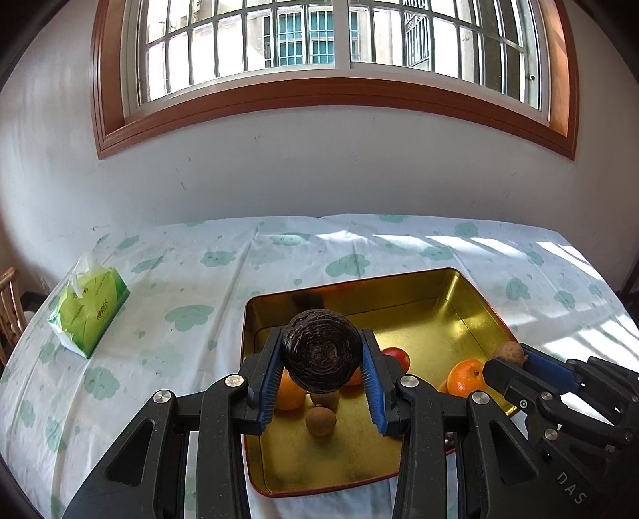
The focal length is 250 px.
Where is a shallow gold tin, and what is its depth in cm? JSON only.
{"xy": [431, 314], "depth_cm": 26.6}
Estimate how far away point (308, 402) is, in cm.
19.0
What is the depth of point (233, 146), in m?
0.509
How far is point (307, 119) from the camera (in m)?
0.474
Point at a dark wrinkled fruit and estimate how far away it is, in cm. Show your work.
Location: (322, 343)
Endpoints: (283, 351), (362, 351)
Size in the image = 362 - 283 = 79 px
Actual size ≈ 3.5 cm
Distance from the camera = focal length * actual size / size in the image = 250 * 3.5 / 79 = 11.1 cm
